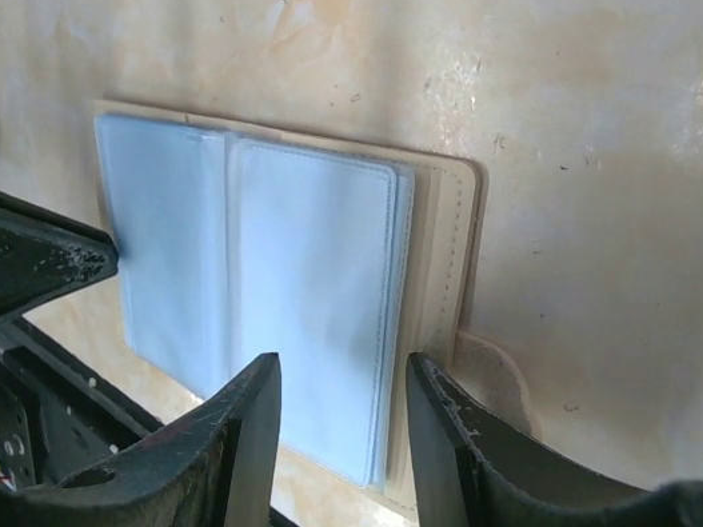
### Please report the distance between the lens and pixel [659, 430]. I need it in metres. Leave out the unit.
0.118

### What's farther from the viewpoint: pixel [372, 47] or pixel [10, 515]?
pixel [372, 47]

### Could you check if pixel [487, 198] is closer to the camera than 0.3 metres?
Yes.

